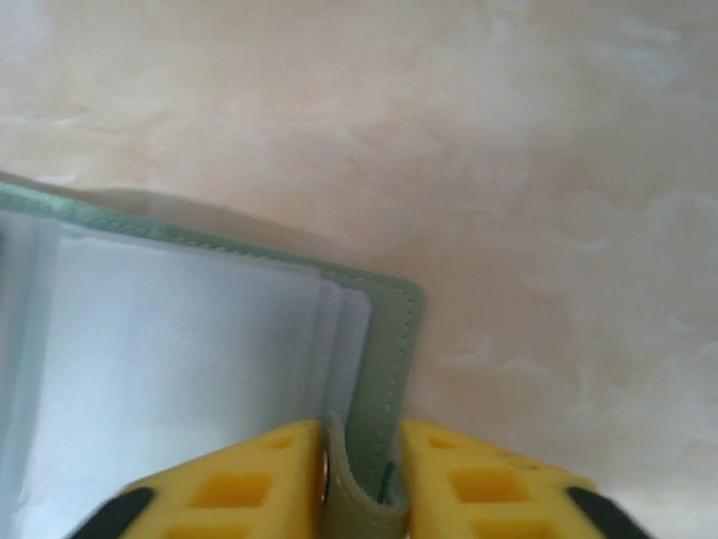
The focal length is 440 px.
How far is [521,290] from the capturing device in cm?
9.9

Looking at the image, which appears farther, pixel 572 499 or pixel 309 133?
pixel 309 133

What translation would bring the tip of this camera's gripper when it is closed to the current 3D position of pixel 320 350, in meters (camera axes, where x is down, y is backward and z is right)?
(-0.018, -0.006, -0.009)

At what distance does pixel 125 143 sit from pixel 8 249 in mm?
35

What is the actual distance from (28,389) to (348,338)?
74 millimetres

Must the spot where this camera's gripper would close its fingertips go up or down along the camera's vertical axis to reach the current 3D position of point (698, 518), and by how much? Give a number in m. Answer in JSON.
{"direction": "down", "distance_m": 0.021}

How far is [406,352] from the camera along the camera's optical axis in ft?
0.328

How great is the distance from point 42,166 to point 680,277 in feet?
0.479

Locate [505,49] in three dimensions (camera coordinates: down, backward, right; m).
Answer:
(-0.049, -0.096, 0.032)

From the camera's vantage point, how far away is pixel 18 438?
9.9 cm

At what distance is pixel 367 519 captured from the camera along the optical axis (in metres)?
0.081

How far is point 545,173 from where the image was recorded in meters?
0.098

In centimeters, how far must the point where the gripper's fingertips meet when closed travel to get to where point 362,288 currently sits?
3.3

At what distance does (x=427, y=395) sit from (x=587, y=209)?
0.055 metres

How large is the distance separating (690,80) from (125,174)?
127 mm

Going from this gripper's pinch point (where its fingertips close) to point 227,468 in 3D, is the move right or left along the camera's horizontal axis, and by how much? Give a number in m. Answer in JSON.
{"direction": "left", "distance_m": 0.022}

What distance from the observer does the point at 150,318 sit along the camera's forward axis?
0.321 ft

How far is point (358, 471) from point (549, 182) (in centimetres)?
7.8

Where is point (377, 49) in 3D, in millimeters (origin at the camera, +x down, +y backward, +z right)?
(-49, -96, 4)

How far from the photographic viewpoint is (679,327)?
0.100 m

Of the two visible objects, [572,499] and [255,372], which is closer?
[572,499]

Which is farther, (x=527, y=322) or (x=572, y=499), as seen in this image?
(x=527, y=322)

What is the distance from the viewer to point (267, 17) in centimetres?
9.6

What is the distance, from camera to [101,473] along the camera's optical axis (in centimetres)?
10.1

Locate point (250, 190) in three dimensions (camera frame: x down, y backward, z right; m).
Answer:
(-0.019, -0.098, -0.024)
